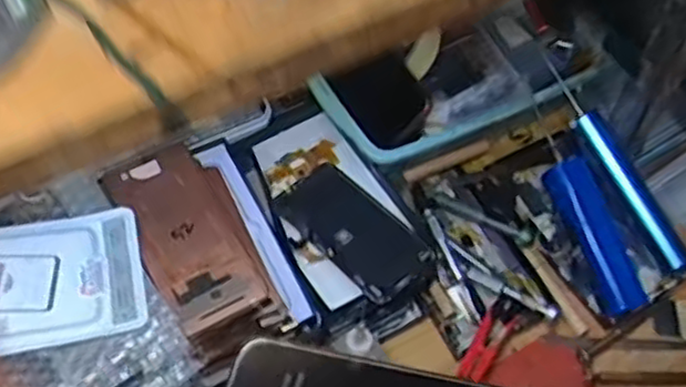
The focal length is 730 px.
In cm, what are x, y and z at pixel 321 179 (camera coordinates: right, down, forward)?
(-1.8, -1.2, 63.5)

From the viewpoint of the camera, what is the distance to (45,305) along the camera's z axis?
1.554 feet

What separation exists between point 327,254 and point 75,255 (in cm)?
19.0

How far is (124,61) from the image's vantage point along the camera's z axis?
22.3cm

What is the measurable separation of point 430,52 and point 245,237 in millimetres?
235

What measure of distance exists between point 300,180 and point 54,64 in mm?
414

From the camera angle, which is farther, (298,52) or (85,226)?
(85,226)

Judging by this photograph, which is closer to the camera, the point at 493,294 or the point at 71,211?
the point at 71,211

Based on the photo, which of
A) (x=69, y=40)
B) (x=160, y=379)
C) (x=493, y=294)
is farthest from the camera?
(x=493, y=294)

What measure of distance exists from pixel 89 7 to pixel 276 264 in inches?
12.89

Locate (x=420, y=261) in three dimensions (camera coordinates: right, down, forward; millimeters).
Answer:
(60, 53, 573)

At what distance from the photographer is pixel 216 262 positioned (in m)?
0.54

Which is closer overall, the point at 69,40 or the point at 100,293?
the point at 69,40

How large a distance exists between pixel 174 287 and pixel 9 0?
12.53 inches

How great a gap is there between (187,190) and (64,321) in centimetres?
14.0

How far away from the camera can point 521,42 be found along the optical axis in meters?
0.67

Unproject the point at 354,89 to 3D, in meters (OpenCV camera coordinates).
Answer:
(0.010, -0.090, 0.637)

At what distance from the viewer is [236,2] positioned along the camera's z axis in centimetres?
23.9

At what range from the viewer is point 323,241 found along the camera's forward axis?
0.59m

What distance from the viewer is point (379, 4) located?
24.1 centimetres

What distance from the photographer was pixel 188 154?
1.911ft

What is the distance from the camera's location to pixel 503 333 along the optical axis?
0.58 meters

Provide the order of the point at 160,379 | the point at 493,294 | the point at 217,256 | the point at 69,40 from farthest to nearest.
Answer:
the point at 493,294, the point at 217,256, the point at 160,379, the point at 69,40
